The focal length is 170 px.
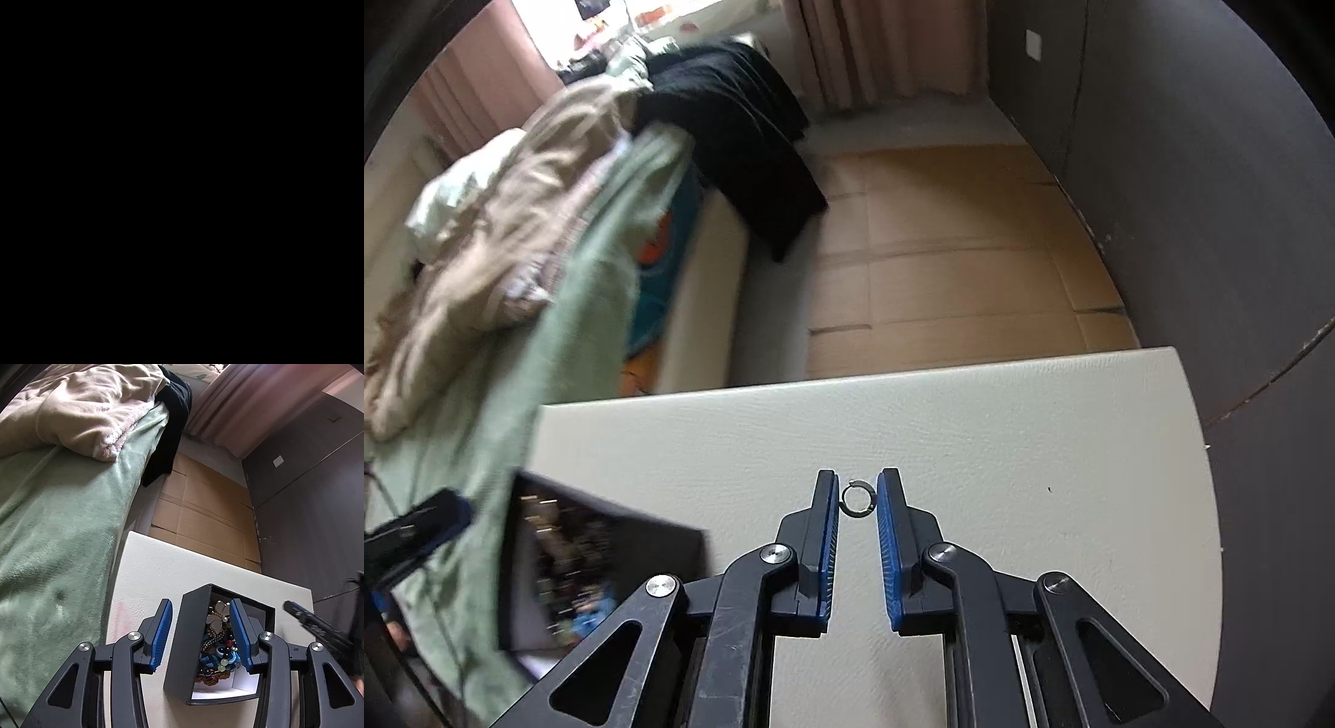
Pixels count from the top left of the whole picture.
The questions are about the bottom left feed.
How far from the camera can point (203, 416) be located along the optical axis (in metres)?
1.082

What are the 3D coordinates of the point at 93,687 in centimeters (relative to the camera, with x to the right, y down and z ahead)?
(-3.9, 5.6, 4.6)

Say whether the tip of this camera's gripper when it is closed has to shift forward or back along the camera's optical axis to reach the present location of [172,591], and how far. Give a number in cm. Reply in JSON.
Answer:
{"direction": "forward", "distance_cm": 7.1}

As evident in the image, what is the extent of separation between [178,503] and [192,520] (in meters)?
0.118

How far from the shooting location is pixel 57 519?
0.166 meters

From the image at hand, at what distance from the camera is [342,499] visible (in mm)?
543

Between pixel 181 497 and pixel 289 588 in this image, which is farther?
pixel 181 497

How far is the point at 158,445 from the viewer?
0.627 metres

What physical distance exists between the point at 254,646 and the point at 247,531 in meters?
1.075

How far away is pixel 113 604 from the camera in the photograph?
0.162 meters

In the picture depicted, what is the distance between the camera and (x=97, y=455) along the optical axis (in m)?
0.213

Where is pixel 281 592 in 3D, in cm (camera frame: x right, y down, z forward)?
(19.5, 9.0, 28.9)

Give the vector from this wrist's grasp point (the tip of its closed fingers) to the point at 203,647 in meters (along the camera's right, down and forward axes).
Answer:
(0.007, 0.062, 0.031)

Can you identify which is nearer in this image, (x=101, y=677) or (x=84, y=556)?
(x=101, y=677)

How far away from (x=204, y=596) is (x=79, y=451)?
267 millimetres

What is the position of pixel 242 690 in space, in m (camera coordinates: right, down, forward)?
(0.071, 0.179, 0.148)

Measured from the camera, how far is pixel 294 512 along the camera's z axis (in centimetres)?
82.6

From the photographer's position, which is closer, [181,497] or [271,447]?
[181,497]

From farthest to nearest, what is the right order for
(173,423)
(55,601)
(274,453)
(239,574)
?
(274,453), (173,423), (239,574), (55,601)

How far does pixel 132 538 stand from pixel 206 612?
123 millimetres

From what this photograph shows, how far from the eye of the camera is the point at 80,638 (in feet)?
0.435

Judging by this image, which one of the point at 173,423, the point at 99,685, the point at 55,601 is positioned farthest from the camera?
the point at 173,423

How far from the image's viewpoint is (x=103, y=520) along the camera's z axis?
0.653 ft

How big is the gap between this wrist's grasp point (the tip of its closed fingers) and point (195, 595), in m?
0.044

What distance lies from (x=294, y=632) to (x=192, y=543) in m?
0.614

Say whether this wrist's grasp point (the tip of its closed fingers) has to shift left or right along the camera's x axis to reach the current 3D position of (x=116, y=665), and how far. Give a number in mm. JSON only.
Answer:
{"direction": "left", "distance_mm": 41}

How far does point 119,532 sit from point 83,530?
5.6cm
